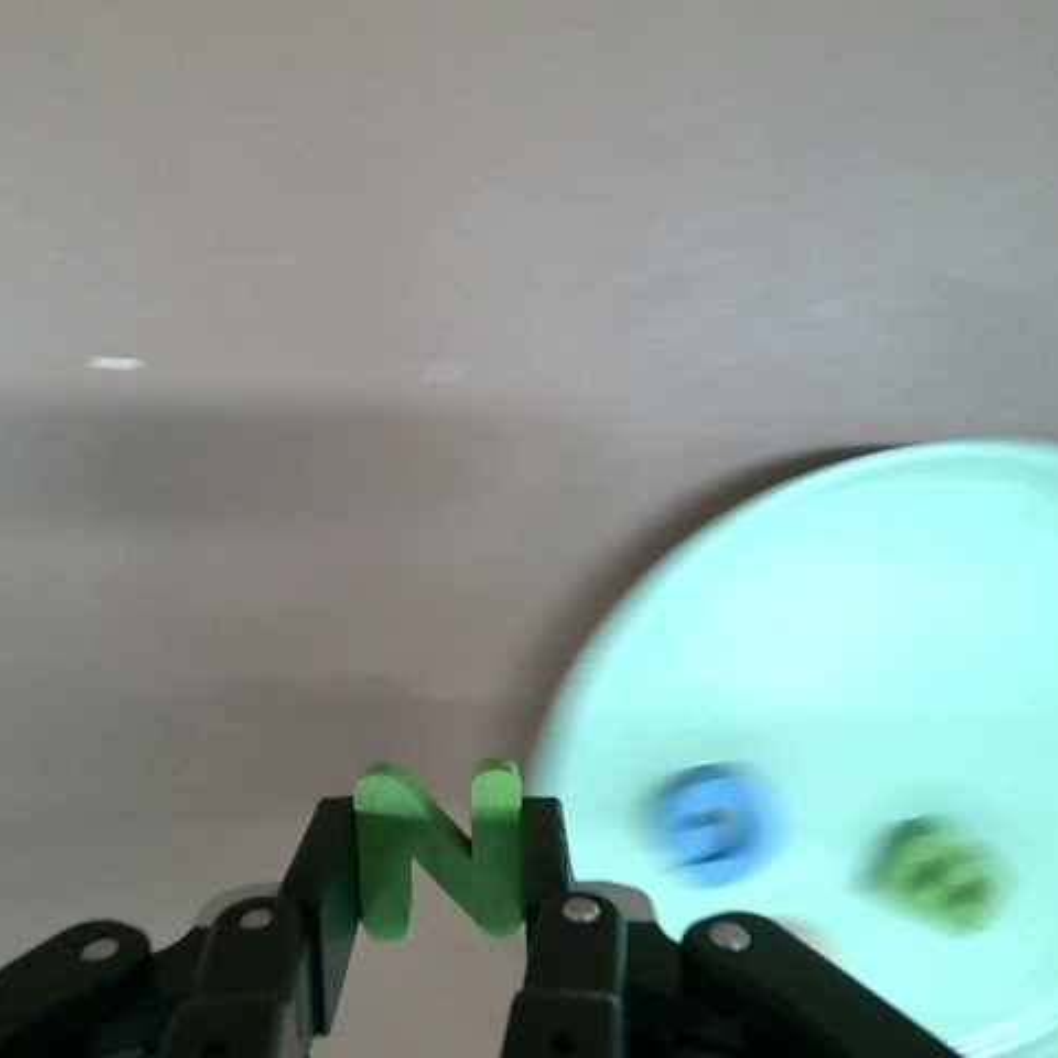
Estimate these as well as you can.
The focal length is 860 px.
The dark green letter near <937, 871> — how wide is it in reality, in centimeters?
2.4 cm, roughly.
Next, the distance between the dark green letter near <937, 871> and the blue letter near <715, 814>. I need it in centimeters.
6.3 cm
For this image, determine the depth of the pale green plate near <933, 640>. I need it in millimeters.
Approximately 221 mm.
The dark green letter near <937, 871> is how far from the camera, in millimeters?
That's 227 mm.
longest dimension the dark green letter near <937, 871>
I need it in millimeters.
It measures roughly 34 mm.
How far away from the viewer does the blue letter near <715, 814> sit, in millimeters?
225 mm or so.
